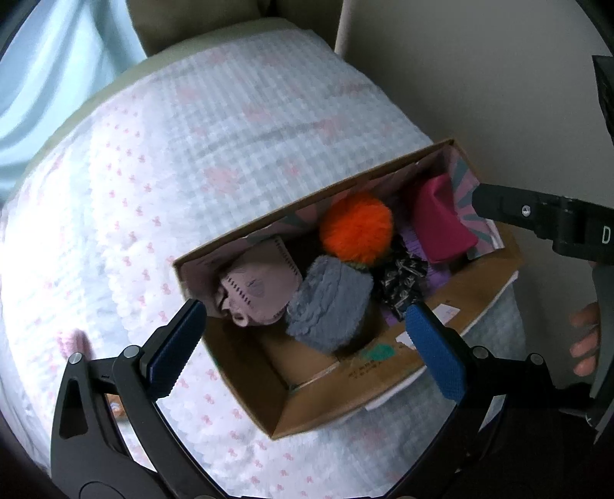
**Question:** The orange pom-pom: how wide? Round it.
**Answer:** 3 inches

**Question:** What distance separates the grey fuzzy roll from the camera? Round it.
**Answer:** 8 inches

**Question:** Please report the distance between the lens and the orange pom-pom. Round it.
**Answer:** 8 inches

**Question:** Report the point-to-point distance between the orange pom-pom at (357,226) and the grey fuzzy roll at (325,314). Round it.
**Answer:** 3 inches

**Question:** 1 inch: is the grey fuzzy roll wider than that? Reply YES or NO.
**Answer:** YES

